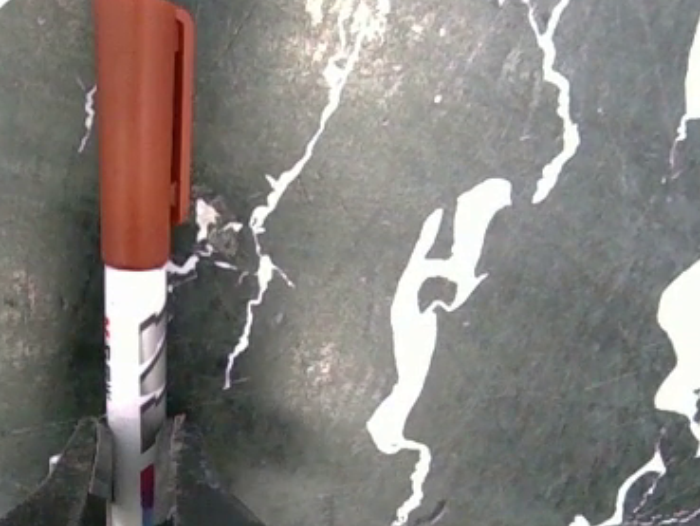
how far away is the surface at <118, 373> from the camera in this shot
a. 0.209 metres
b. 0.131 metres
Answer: b.
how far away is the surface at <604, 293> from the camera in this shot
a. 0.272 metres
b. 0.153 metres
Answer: b.
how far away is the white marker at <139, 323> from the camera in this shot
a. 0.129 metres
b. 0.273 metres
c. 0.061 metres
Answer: a.
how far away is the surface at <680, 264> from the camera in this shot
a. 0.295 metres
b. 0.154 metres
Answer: b.
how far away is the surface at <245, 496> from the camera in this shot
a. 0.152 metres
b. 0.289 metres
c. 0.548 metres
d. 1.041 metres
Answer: a.
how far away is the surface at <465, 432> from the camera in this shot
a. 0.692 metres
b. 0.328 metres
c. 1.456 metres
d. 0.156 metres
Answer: d.
